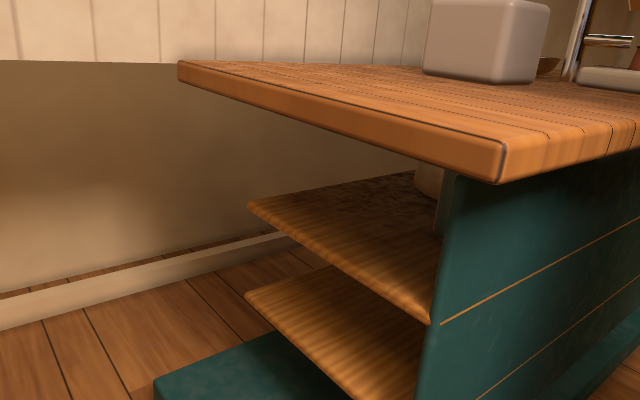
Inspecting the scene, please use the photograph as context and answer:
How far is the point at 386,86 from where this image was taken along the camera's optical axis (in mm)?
823

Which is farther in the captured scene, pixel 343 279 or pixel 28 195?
pixel 28 195

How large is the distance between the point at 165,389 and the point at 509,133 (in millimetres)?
1098

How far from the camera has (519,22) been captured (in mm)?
961

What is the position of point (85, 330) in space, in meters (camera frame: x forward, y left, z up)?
(1.547, 0.794, -0.442)

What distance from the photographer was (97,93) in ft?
5.560

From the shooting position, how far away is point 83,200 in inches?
70.31

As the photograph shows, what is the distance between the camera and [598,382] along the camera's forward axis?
4.753ft

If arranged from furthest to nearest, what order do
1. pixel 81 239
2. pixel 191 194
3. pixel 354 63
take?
pixel 191 194, pixel 81 239, pixel 354 63

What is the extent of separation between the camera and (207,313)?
169.2 centimetres

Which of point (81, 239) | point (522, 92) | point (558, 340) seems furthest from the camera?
point (81, 239)

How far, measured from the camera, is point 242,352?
4.459 ft

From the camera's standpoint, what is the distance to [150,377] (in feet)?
4.496

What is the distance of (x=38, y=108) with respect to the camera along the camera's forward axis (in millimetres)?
1592

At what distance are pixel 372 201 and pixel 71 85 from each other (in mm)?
1205

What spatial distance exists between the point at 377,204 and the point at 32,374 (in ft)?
3.707

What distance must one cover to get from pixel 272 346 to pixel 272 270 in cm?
64.9

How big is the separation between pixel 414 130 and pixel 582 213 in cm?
60.4

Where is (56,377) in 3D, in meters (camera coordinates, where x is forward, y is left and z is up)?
(1.341, 0.774, -0.521)

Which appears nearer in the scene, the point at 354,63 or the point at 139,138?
the point at 354,63

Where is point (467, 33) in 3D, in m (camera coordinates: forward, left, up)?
(1.015, -0.328, 0.370)

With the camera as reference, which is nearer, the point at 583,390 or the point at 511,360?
the point at 511,360

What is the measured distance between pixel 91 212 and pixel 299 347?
4.014ft
